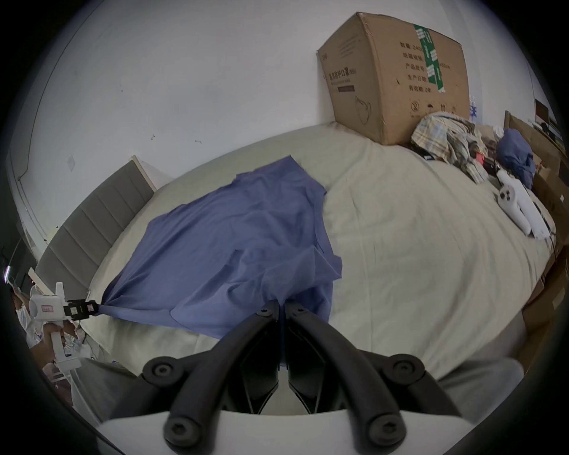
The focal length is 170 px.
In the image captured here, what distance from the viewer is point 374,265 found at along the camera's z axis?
209mm

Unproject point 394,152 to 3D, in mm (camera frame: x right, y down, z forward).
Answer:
(339, -234, 417)

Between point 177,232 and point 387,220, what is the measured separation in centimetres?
48.9

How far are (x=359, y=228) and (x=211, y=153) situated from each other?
1145mm

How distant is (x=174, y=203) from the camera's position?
0.643m

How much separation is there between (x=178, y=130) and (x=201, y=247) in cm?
108.1

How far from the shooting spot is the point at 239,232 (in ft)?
1.055

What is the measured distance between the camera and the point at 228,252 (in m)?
0.292

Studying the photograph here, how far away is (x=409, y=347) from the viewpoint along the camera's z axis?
0.120 metres

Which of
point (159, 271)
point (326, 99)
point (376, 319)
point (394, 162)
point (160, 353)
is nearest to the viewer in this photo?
point (376, 319)

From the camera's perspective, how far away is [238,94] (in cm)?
80.2

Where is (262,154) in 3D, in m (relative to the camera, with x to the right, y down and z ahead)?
(-0.099, -0.333, 0.715)

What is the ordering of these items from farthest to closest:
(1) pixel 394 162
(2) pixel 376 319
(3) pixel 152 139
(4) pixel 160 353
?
(3) pixel 152 139
(1) pixel 394 162
(4) pixel 160 353
(2) pixel 376 319

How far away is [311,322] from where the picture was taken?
7.6cm

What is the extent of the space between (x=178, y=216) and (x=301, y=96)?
96.5cm

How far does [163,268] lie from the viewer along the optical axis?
1.056 ft

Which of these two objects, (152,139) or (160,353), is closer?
(160,353)

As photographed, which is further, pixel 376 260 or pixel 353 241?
pixel 353 241

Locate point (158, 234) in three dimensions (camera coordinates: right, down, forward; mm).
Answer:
(-420, 22, 460)

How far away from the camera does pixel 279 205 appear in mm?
353

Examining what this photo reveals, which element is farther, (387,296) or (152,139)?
(152,139)

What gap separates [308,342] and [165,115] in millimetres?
1399

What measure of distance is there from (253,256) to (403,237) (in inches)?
9.53
